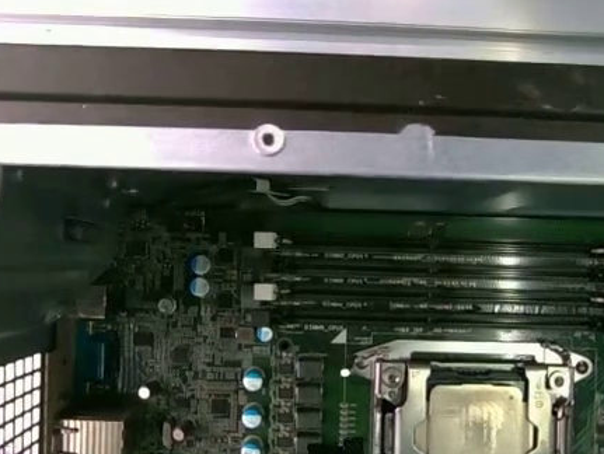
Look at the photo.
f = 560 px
real distance the cpu at 475,432 to the cover at 409,426 (cm):
2.7
the cover at 409,426 depth from viewpoint (cm):
22.2
measured depth of the spot at pixel 83,447 (cm):
19.8
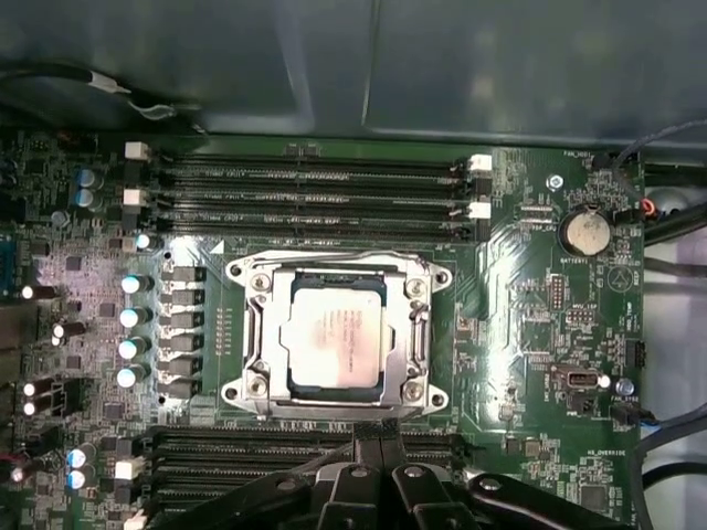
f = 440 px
real distance the green motherboard at 530,299 to the spot at pixel 306,141 (cm):
12.7
the spot at pixel 154,472 depth from viewpoint (cm):
18.9
measured depth of the cpu cover at 419,320 (cm):
19.5
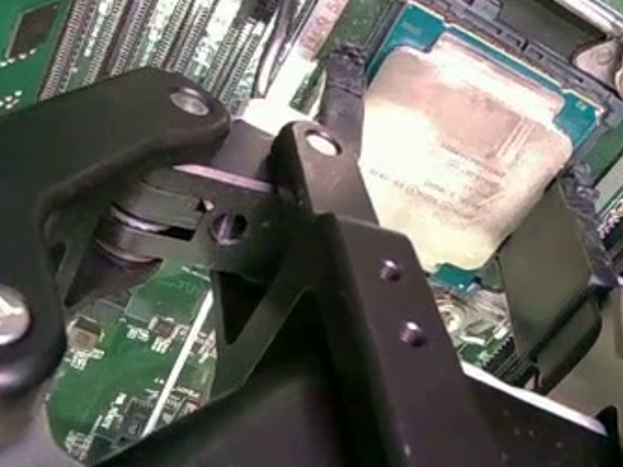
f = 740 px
real distance the spot at pixel 443,82 to the spot at pixel 49,80 (cm):
7.6
the spot at pixel 114,185 depth from viewpoint (cm):
9.2
measured depth of the dull silver square cpu at 454,146 (cm):
14.0
